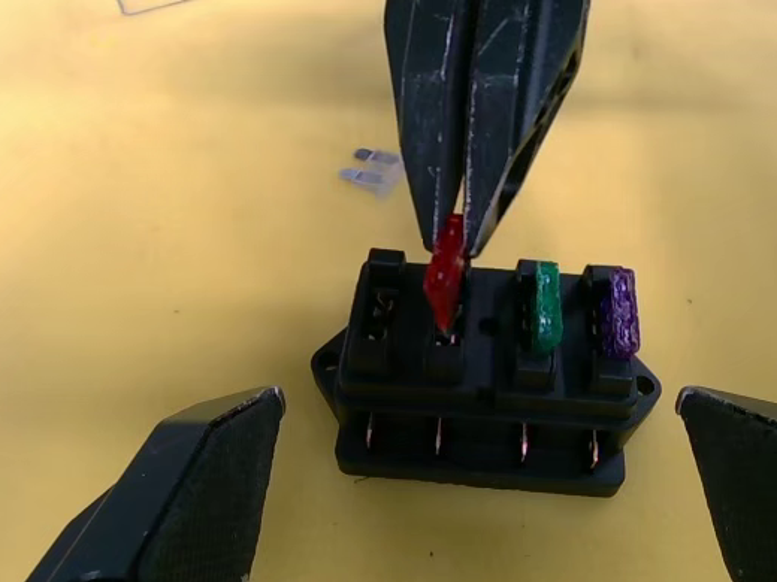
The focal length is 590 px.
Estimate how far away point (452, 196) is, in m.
0.101
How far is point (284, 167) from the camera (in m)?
0.190
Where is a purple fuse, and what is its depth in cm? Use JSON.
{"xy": [616, 312], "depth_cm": 11.3}
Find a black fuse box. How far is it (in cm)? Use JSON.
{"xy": [487, 373], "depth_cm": 11.4}
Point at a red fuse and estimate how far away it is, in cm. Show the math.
Position in the image: (444, 284)
Endpoints: (437, 328), (452, 214)
Size in the image = √((452 - 437)² + (328 - 214)²) = 115 px
Actual size ≈ 2.2 cm
Depth = focal length · actual size / size in the image = 590 · 2.2 / 115 = 11.3 cm
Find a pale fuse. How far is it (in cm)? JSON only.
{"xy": [366, 173], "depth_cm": 18.7}
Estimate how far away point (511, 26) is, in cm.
9.2
